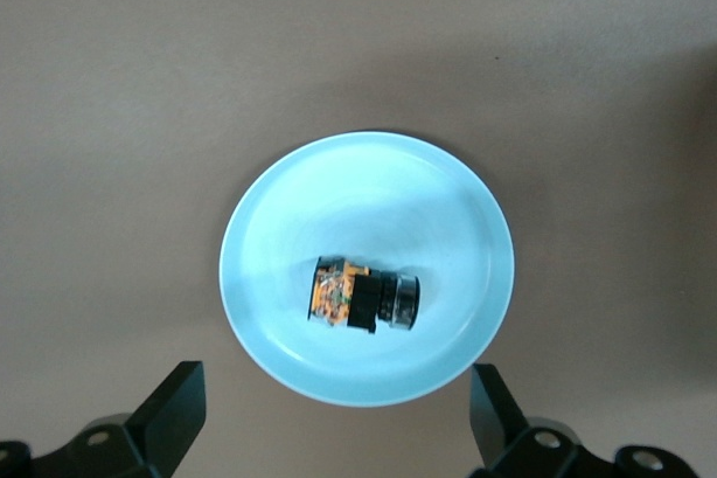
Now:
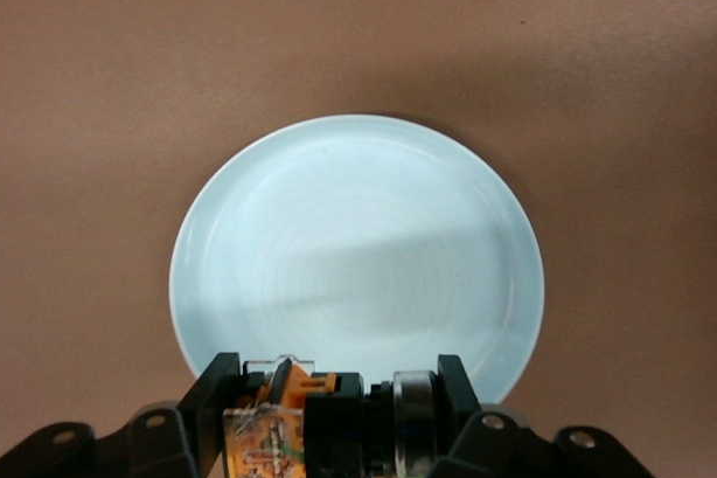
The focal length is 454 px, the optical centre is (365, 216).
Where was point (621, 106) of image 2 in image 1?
[573, 123]
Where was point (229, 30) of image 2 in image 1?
[266, 63]
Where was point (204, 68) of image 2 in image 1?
[246, 93]
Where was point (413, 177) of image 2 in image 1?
[413, 179]
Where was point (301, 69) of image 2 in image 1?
[324, 94]
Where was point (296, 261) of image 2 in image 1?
[318, 246]
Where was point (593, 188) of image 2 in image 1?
[552, 186]
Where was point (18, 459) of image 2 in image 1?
on the gripper
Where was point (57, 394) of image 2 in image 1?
[118, 359]
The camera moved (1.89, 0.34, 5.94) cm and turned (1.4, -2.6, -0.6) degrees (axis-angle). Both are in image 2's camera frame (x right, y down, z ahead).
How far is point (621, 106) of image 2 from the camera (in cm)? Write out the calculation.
Same point in image 1: (573, 123)
Lens distortion: small
Corrected for the turn = (573, 123) rotated by (-1.4, 2.6, 0.6) degrees = (598, 135)
Parallax in y = 135 − 106 = 29 px
Pixels from centre = 135 − 216 = -81 px
Depth = (focal length × move down − pixels from centre × move ahead) / parallax = (454 × 0.34 − (-81) × 5.94) / 29 = (154.36 − (-481.14)) / 29 = 635.5 / 29 = 21.9 cm
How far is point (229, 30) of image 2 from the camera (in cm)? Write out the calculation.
Same point in image 1: (266, 63)
Lens distortion: small
Corrected for the turn = (266, 63) rotated by (-1.4, 2.6, 0.6) degrees = (290, 76)
Parallax in x = 290 − 229 = 61 px
Pixels from centre = 290 − 365 = -75 px
Depth = (focal length × move right − pixels from centre × move ahead) / parallax = (454 × 1.89 − (-75) × 5.94) / 61 = (858.06 − (-445.5)) / 61 = 1303.56 / 61 = 21.4 cm
